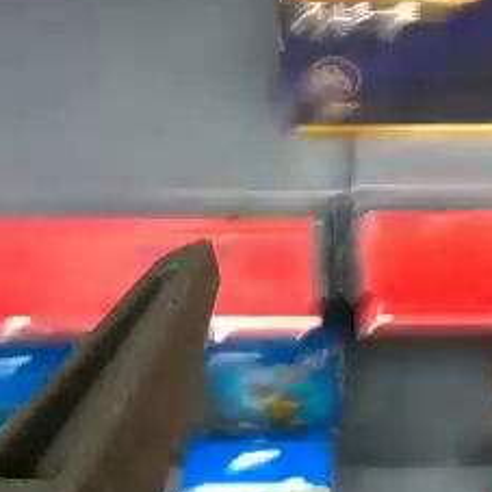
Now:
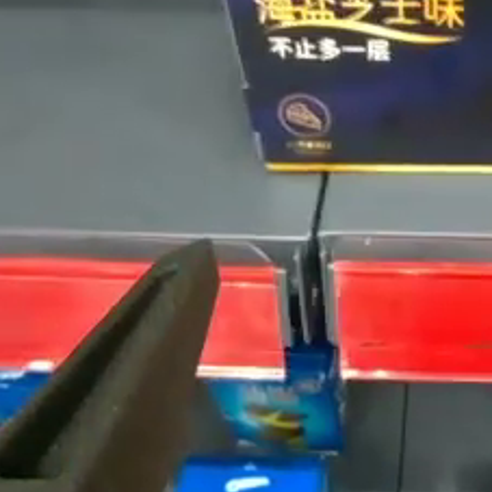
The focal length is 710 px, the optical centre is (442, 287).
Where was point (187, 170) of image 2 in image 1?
[217, 134]
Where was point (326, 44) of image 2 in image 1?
[360, 7]
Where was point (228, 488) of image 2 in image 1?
[239, 463]
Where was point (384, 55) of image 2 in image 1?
[414, 16]
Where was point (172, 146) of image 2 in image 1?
[200, 113]
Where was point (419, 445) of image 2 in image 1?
[418, 420]
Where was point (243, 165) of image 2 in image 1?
[271, 129]
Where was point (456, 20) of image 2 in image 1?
out of view
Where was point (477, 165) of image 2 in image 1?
out of view
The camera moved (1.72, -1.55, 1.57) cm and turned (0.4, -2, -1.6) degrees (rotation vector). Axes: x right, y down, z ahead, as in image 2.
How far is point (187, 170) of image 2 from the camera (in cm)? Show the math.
Match in image 1: (217, 134)
Lens distortion: small
With the camera's turn undone = (217, 134) rotated by (-0.4, 2, 1.6) degrees = (249, 135)
Disparity in x = 249 - 187 = 62 px
Pixels from centre = 249 - 442 = -193 px
Depth = (focal length * move right - pixels from centre * move ahead) / disparity = (710 * 1.72 - (-193) * 1.57) / 62 = (1221.2 - (-303.01)) / 62 = 1524.21 / 62 = 24.6 cm
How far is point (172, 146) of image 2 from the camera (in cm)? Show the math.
Match in image 1: (200, 113)
Lens distortion: small
With the camera's turn undone = (200, 113) rotated by (-0.4, 2, 1.6) degrees = (233, 114)
Disparity in x = 233 - 172 = 61 px
Pixels from centre = 233 - 442 = -209 px
Depth = (focal length * move right - pixels from centre * move ahead) / disparity = (710 * 1.72 - (-209) * 1.57) / 61 = (1221.2 - (-328.13)) / 61 = 1549.33 / 61 = 25.4 cm
